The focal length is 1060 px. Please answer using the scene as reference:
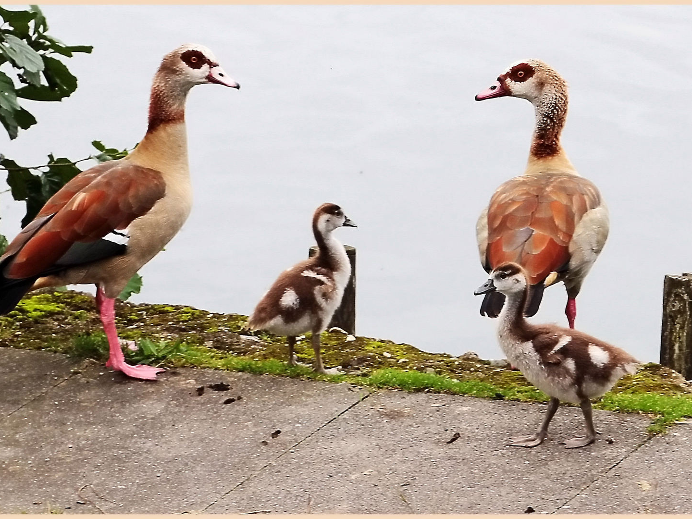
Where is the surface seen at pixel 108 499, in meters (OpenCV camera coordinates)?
(-1.16, 1.18, 5.18)

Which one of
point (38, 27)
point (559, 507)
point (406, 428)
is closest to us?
point (559, 507)

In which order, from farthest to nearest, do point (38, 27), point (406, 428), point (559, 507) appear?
point (38, 27) > point (406, 428) > point (559, 507)

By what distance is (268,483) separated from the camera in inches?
208

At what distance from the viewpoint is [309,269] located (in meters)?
6.82

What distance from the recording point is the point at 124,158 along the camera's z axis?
6.85 metres

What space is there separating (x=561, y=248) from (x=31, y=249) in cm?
313

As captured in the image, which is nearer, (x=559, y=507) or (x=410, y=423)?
(x=559, y=507)

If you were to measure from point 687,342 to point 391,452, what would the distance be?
3.34m

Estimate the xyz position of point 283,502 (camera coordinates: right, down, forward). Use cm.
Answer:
(-30, 117, 508)

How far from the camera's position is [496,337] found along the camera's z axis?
18.9 ft

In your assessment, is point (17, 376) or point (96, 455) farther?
point (17, 376)

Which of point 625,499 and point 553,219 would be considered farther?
point 553,219

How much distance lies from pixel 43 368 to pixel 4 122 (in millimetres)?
1853

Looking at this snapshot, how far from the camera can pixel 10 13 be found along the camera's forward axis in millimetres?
7309

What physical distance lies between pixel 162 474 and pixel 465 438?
1.63m

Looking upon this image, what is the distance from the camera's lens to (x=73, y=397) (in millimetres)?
6385

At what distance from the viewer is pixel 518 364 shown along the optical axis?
5657 millimetres

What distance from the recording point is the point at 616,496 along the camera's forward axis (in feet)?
16.6

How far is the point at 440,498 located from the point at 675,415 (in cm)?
165

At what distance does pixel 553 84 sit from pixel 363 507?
364 cm

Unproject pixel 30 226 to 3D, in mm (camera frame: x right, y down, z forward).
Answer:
(-1934, -204, 6459)

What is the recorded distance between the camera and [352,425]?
19.5ft
